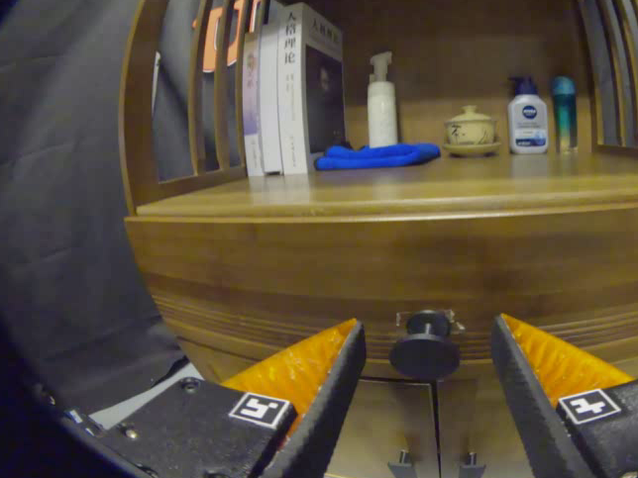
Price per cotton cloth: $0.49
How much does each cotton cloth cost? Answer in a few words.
$0.49 each
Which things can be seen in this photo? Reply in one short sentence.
A wooden cabinet holds books, a folded cloth, a lidded cup and several bottles, with gripper fingers in front.
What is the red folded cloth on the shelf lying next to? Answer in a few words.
The cloth is blue, beside the books.
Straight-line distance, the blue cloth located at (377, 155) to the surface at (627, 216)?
Just about 322 mm.
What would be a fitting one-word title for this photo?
Cabinet
